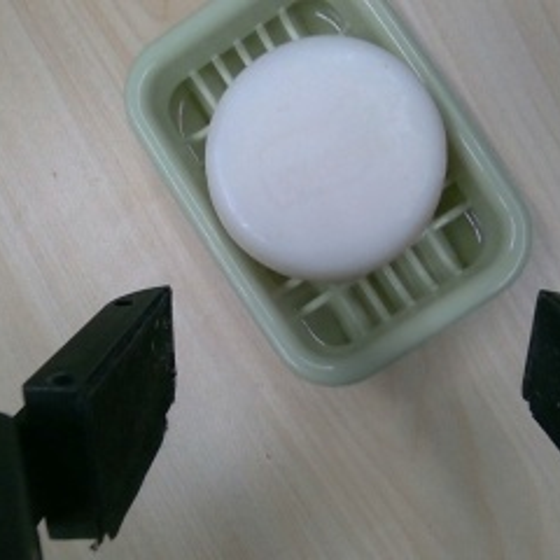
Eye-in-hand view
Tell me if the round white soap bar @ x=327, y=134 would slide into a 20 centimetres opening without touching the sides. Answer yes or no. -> yes
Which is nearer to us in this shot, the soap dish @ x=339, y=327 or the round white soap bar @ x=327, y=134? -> the round white soap bar
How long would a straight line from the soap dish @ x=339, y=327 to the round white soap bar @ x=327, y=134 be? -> 6.6 centimetres
